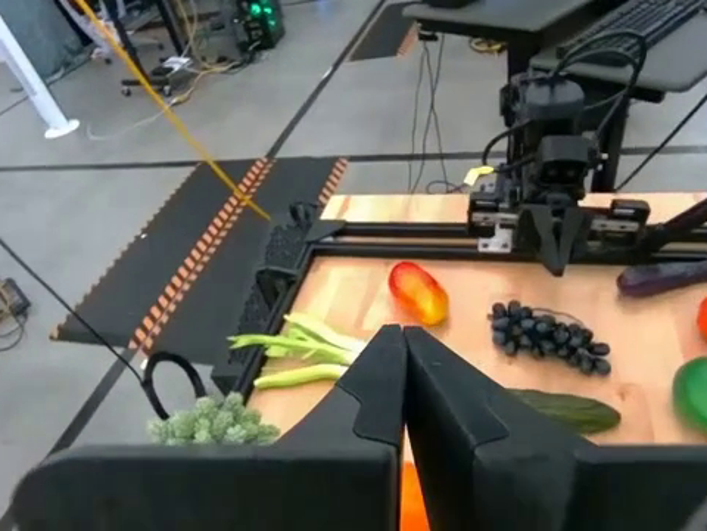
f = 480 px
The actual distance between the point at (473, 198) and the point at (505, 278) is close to 0.8 feet.
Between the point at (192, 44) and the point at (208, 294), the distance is 12.4 feet.
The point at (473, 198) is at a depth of 1.7 feet.
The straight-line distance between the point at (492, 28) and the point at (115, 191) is 8.9 feet.
